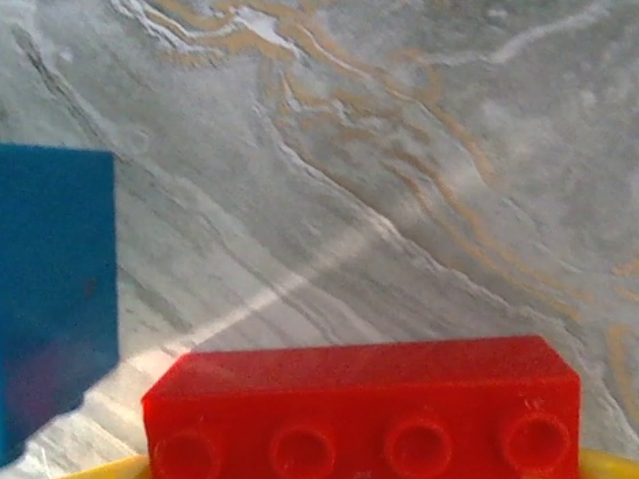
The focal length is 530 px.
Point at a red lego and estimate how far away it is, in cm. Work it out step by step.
Pixel: (423, 459)
Opposite edges: (151, 468), (577, 452)
Apparent size = √((577 − 151)² + (468 − 452)²) = 426 px
Real size ≈ 6.3 cm
Distance = focal length × real size ÷ apparent size = 530 × 6.3 ÷ 426 = 7.8 cm
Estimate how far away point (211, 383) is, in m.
0.081
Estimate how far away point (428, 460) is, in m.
0.076
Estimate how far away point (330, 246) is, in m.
0.091
